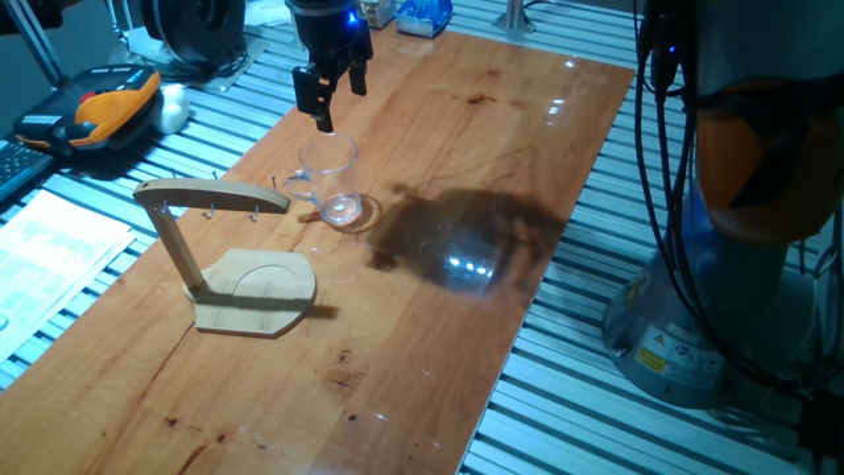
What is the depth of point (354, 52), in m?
0.775
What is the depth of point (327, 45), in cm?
71.8
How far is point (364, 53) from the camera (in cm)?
82.8
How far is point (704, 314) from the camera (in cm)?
65.3
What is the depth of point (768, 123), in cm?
45.7
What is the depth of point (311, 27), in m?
0.703
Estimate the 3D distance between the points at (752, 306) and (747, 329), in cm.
3.0
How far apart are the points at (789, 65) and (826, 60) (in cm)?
2.3
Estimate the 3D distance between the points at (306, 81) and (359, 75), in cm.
12.7
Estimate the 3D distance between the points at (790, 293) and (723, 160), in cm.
24.2
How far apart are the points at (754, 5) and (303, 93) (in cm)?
48.6
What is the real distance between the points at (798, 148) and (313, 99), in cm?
51.2
